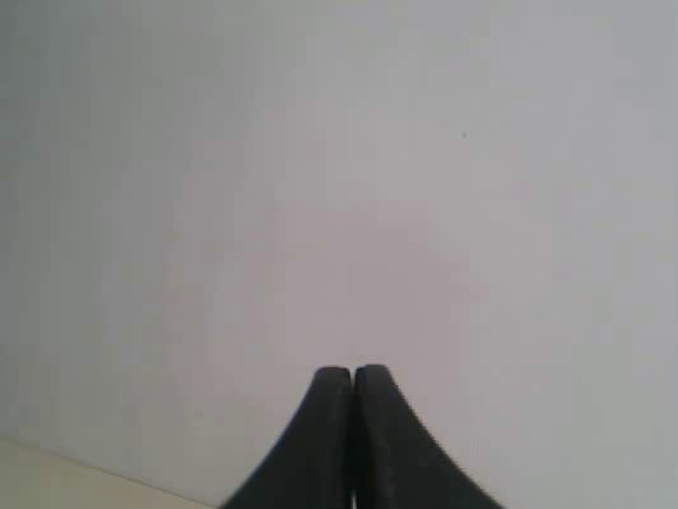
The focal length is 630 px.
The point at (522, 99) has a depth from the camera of 66 cm.
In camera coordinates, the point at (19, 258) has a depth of 94 cm.
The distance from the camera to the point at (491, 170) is 68 cm.
